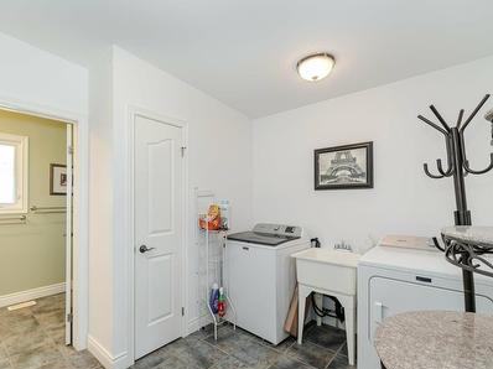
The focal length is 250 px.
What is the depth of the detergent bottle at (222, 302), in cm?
256.5
